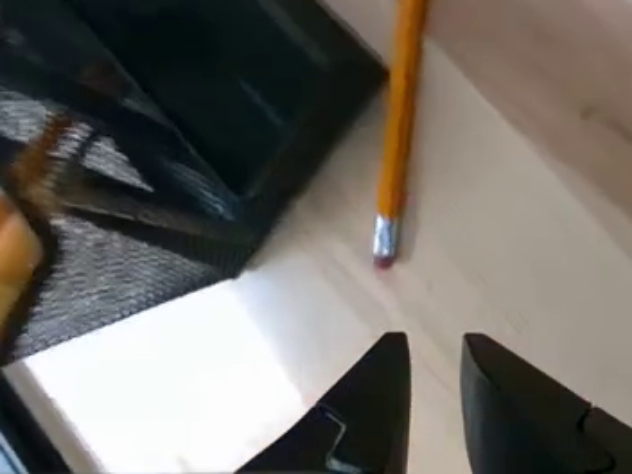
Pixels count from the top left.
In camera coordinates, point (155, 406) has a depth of 29.8 centimeters.
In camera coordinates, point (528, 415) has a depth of 6.9 centimeters.
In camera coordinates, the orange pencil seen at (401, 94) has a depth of 18.4 centimeters.
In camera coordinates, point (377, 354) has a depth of 9.2 centimeters.
